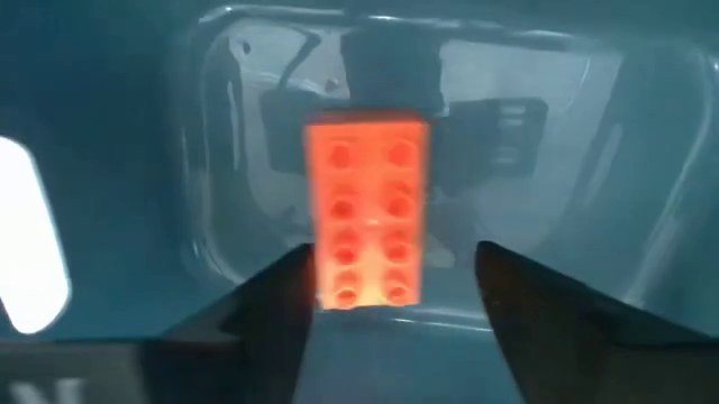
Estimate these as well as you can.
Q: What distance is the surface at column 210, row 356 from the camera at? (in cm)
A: 4.8 centimetres
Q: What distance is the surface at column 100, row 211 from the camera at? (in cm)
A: 10.7 centimetres
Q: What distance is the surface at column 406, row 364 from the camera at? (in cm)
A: 13.9 centimetres
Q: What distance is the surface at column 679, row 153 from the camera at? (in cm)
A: 11.6 centimetres
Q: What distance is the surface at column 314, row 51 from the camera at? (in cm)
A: 11.9 centimetres
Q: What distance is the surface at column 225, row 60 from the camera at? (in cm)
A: 12.3 centimetres
